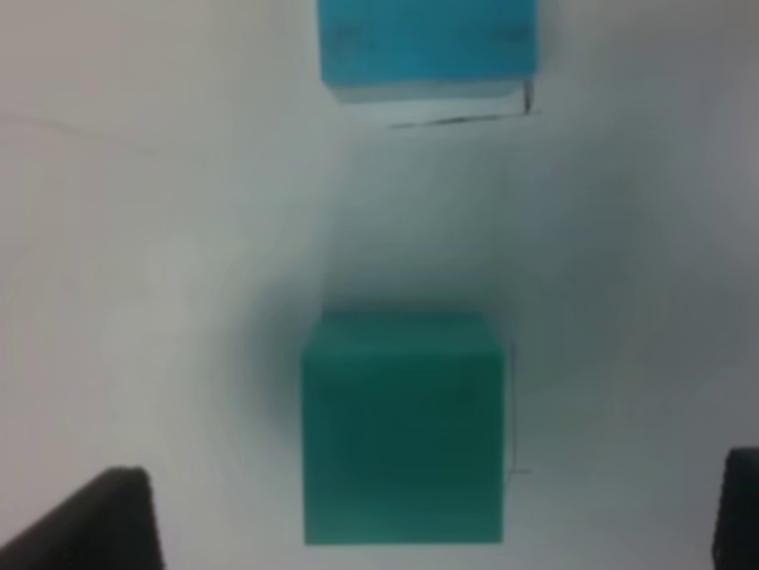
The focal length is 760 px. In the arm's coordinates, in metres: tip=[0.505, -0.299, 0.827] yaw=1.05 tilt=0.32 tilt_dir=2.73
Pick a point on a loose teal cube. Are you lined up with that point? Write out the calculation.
Loose teal cube: pixel (402, 429)
Where the gripper would land: (418, 446)
Error right in the image ≈ -0.003 m
Error up in the image ≈ 0.003 m
Image right, in the arm's axes = (cos(yaw), sin(yaw)) = (cos(1.05), sin(1.05)) = (0.498, 0.867)
Image up, in the arm's axes = (-sin(yaw), cos(yaw)) = (-0.867, 0.498)
Move = error right × image right + error up × image up = -0.003 × (0.498, 0.867) + 0.003 × (-0.867, 0.498) = (-0.004, -0.001) m
Target = tip + move = (0.505, -0.299) + (-0.004, -0.001) = (0.501, -0.300) m
Distance to move = √((-0.004)² + (-0.001)²) = 0.004 m
Lined up (within 0.02 m)? 0.004 < 0.02, so yes
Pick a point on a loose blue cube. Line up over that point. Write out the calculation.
Loose blue cube: pixel (426, 43)
Where the gripper would land: (418, 446)
Error right in the image ≈ 0.001 m
Error up in the image ≈ 0.074 m
Image right, in the arm's axes = (cos(yaw), sin(yaw)) = (cos(1.05), sin(1.05)) = (0.498, 0.867)
Image up, in the arm's axes = (-sin(yaw), cos(yaw)) = (-0.867, 0.498)
Move = error right × image right + error up × image up = 0.001 × (0.498, 0.867) + 0.074 × (-0.867, 0.498) = (-0.064, 0.038) m
Target = tip + move = (0.505, -0.299) + (-0.064, 0.038) = (0.441, -0.261) m
Distance to move = √((-0.064)² + 0.038²) = 0.074 m
Lined up to begin with (within 0.02 m)? 0.074 ≥ 0.02, so no
